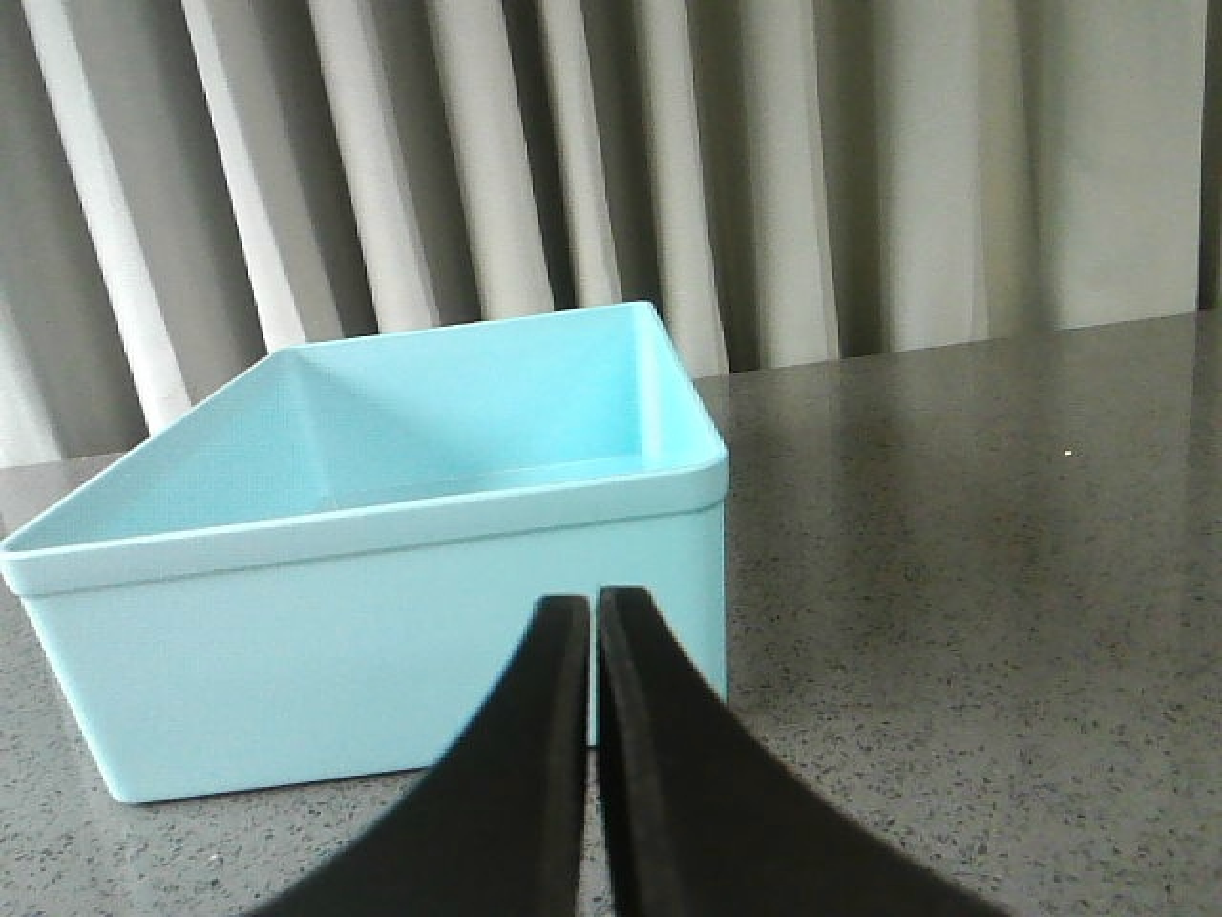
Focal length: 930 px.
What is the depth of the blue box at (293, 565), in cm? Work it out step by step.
Actual size ≈ 22.2 cm
Opposite edges: (21, 600), (724, 510)
Size in the image = √((724 − 21)² + (600 − 510)²) = 709 px
Depth = focal length × actual size ÷ size in the image = 930 × 22.2 ÷ 709 = 29.1 cm
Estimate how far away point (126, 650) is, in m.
0.303
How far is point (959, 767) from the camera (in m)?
0.298
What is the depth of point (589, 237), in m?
0.742
